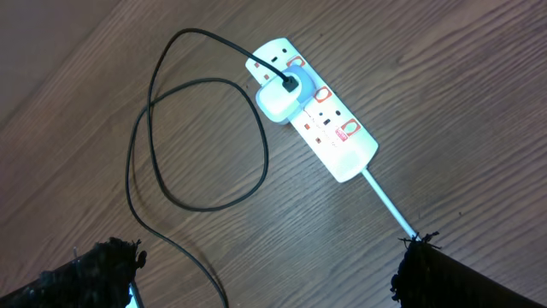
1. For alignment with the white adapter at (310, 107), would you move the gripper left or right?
right
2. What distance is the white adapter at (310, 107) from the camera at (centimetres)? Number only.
34.6
